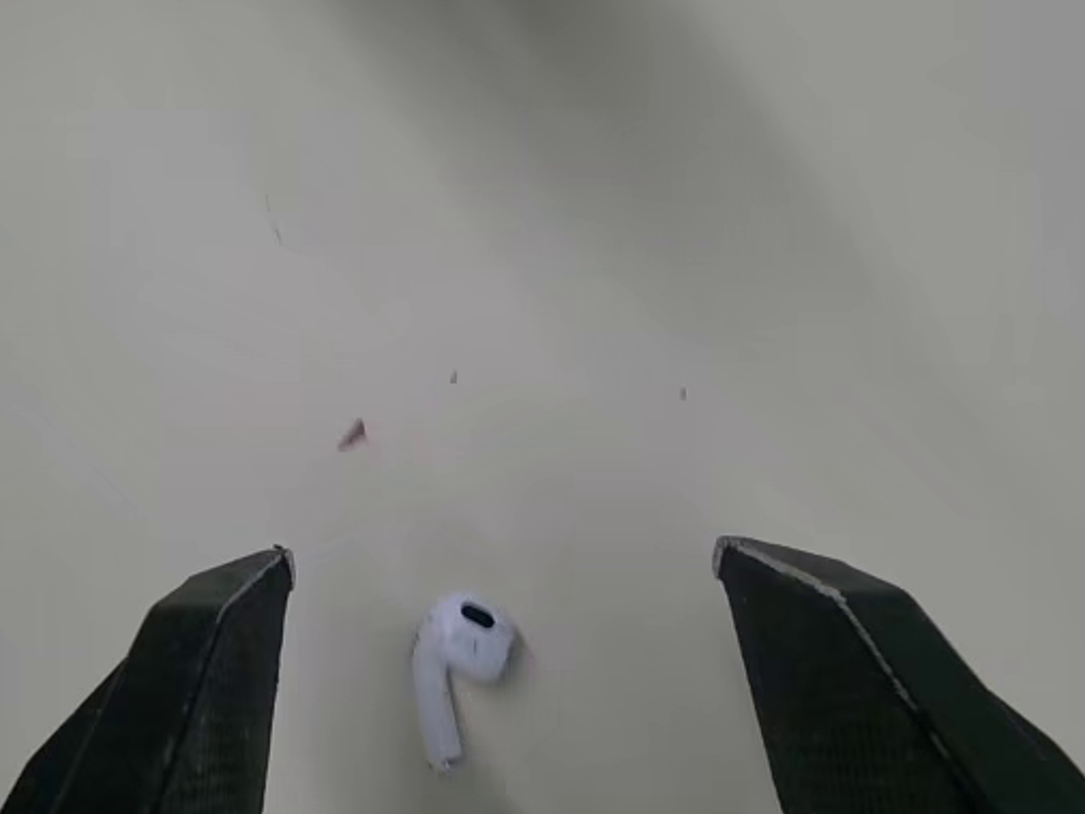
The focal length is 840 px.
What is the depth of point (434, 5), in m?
0.176
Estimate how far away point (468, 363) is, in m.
0.151
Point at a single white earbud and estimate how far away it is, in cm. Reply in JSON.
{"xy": [466, 643], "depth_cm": 13.1}
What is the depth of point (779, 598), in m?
0.087
